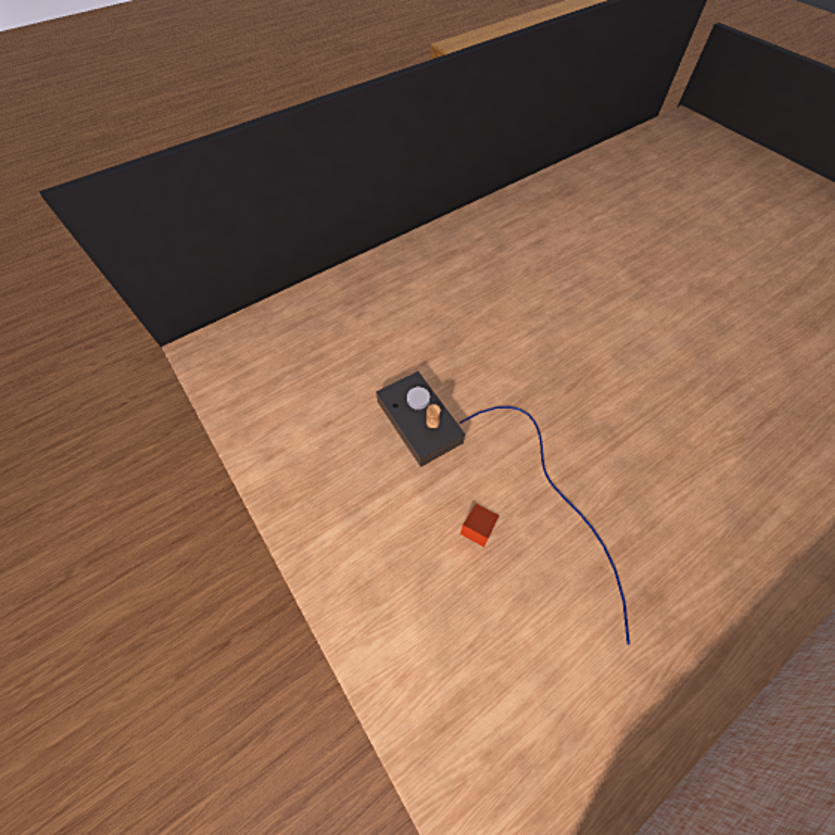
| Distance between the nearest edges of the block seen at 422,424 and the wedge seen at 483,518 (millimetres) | 101 |
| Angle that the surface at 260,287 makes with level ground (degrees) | 90 |
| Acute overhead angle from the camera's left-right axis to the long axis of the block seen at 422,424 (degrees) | 59 |
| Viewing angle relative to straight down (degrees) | 30 |
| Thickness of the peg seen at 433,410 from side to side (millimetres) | 22 |
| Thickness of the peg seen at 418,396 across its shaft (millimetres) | 40 |
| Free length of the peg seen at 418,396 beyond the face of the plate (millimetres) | 10 |
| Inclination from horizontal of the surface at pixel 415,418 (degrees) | 0 |
